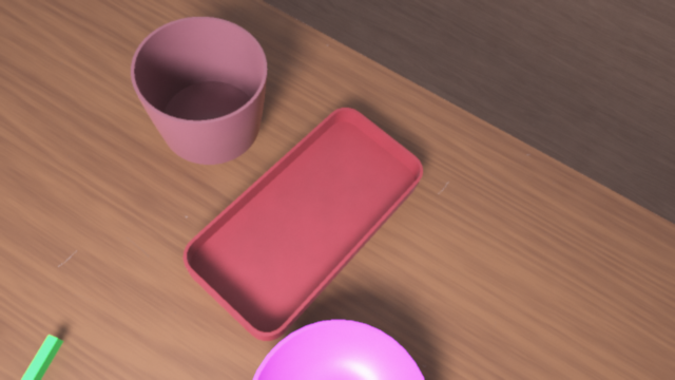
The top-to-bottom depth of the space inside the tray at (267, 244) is 2.2 cm.
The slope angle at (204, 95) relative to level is 0°.
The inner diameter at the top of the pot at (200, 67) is 11.5 cm.
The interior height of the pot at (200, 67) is 8.6 cm.
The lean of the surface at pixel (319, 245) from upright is 90°.
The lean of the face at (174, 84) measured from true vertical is 7°.
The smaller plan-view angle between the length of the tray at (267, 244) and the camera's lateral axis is 49°.
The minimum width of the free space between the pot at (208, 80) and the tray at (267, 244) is 3.8 cm.
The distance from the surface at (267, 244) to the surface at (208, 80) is 19.9 cm.
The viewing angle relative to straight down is 26°.
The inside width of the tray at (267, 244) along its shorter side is 11.0 cm.
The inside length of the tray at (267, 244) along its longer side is 22.9 cm.
